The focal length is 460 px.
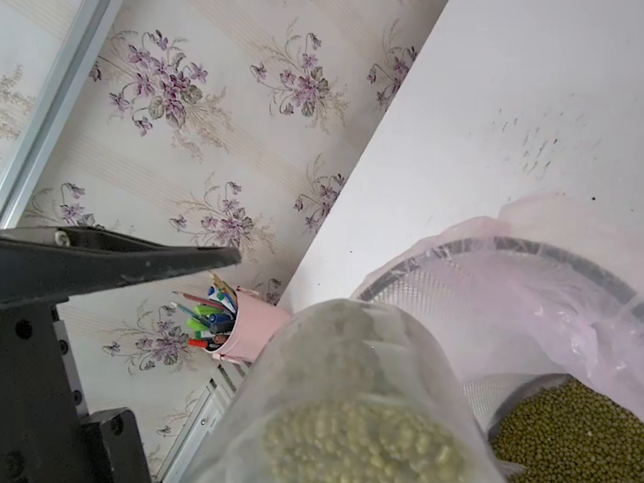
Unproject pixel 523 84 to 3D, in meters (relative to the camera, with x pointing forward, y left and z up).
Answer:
(0.603, -0.259, 0.183)

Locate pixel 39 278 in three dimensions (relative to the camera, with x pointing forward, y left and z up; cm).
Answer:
(14.7, 8.6, -1.1)

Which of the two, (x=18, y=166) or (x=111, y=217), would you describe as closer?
(x=18, y=166)

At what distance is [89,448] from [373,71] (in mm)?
715

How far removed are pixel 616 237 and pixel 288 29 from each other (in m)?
0.58

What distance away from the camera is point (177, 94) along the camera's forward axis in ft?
2.10

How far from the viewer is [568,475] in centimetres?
38.3

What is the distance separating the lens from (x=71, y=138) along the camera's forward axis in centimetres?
59.3

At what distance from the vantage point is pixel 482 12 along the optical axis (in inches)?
27.46

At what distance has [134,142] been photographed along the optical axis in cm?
63.2

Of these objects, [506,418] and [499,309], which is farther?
[506,418]

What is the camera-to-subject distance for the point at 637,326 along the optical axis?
7.40 inches

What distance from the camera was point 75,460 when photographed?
0.17 metres

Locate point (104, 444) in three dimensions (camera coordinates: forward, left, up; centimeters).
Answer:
(17.9, 8.5, -7.5)

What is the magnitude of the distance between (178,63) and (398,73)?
14.43 inches

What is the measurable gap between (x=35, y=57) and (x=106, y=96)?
7.6cm

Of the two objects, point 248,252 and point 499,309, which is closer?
point 499,309

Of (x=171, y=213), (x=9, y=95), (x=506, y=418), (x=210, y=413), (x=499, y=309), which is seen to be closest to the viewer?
(x=499, y=309)

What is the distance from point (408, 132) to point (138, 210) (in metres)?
0.40

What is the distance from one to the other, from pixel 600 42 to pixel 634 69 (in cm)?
5.9

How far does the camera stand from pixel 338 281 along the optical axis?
27.42 inches

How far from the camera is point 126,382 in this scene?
2.383 feet

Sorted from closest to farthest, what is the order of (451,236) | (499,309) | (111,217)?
(451,236) < (499,309) < (111,217)
